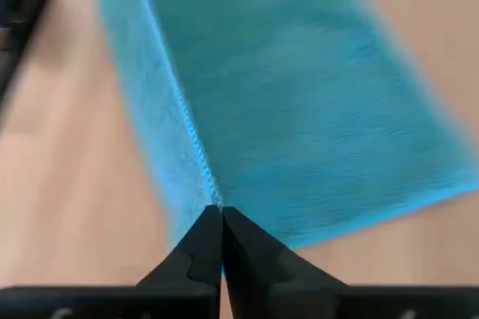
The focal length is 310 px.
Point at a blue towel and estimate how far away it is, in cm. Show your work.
Pixel: (293, 132)
Opposite edges: (141, 143), (401, 58)
Apparent size = √((401 − 141)² + (143 − 58)²) = 274 px
Real size ≈ 19.8 cm
Depth = focal length × real size / apparent size = 310 × 19.8 / 274 = 22.4 cm
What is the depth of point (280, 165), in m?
0.207
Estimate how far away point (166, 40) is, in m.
0.262
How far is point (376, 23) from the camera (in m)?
0.229
